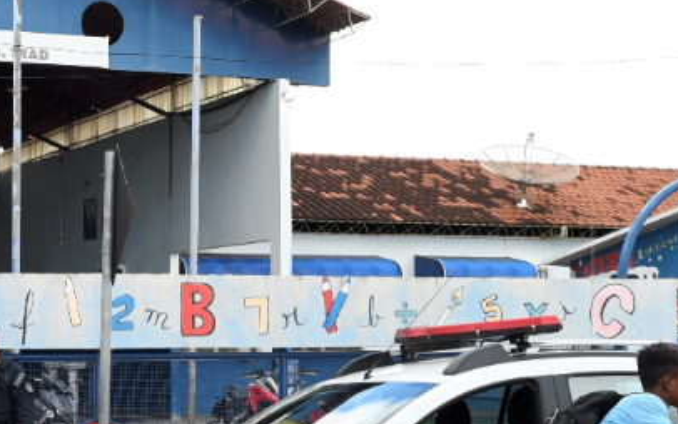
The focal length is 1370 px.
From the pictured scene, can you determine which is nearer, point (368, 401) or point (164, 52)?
point (368, 401)

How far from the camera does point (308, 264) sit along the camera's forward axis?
30.8 meters

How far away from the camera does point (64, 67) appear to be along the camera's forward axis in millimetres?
25843

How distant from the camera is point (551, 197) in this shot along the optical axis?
39.4m

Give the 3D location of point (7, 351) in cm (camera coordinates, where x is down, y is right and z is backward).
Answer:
(118, -281, -1138)

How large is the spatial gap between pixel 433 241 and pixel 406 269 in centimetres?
143

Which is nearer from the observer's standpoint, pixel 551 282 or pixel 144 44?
pixel 551 282

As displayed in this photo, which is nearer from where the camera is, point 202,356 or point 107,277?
point 107,277

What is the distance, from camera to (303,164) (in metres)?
38.5

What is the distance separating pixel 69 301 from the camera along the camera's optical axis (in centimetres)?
1163

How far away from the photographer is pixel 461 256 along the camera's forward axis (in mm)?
36189

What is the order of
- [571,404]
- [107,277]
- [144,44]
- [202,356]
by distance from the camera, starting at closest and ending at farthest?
[571,404] → [107,277] → [202,356] → [144,44]

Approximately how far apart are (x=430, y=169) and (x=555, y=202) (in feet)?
12.4

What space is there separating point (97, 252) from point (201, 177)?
513 centimetres

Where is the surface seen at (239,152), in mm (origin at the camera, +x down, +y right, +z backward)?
(-1137, -1904, -26338)

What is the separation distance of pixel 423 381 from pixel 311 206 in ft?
93.5

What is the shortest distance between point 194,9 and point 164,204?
641 centimetres

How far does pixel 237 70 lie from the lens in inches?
952

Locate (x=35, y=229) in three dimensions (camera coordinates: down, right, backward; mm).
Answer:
(444, -8100, -36136)

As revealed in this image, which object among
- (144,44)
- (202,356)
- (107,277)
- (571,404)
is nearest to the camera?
(571,404)

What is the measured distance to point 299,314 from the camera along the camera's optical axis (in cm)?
1266

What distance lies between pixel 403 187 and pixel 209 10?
15232mm

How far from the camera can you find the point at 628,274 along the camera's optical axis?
47.9 ft
